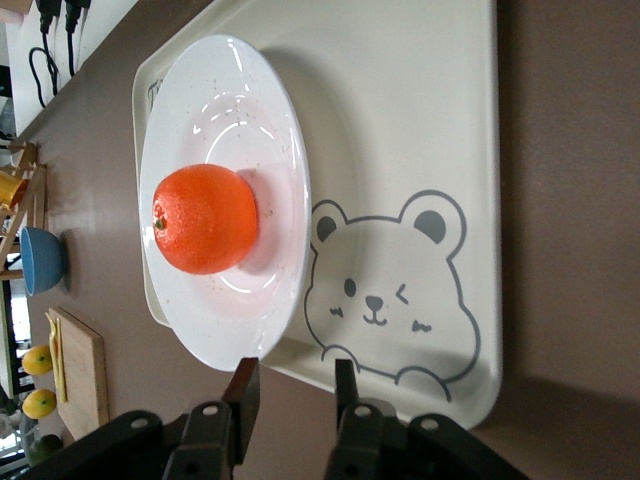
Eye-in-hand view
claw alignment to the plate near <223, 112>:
Left: 6.2 cm; up: 14.1 cm.
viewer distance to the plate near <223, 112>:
29.0 cm.
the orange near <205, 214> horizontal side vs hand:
Left.
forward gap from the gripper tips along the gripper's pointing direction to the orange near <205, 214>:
8.4 cm.
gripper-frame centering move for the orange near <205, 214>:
Left: 6.1 cm; up: 6.7 cm.
